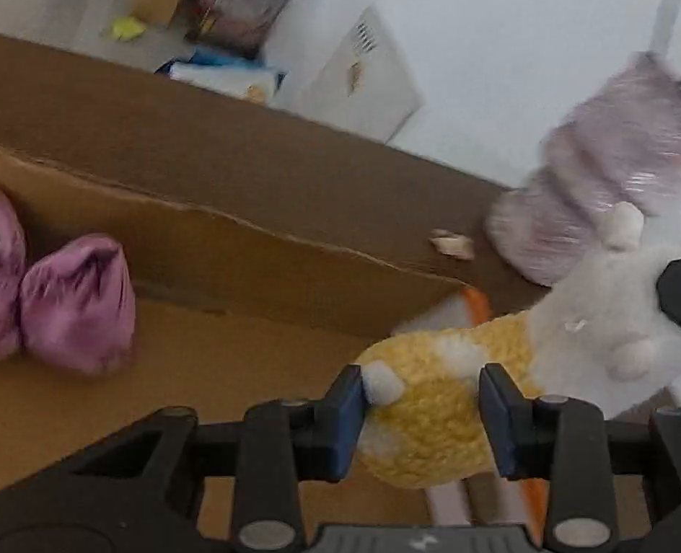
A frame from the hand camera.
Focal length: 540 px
Estimate the extra distance from the camera to the spot at pixel x=590, y=155 compared with the spot at pixel x=307, y=394.
(1) 8.8 in (2) 5.0 in (3) 15.5 in
Answer: 2
Is the spot at pixel x=180, y=60 nearer to the camera than the spot at pixel x=131, y=378, or the other way round?
(1) the spot at pixel x=131, y=378 (2) the spot at pixel x=180, y=60
Answer: 1
Give the depth of the spot at pixel x=407, y=146 relative to the camera.
(1) 42.1 in (2) 24.3 in
Answer: 1
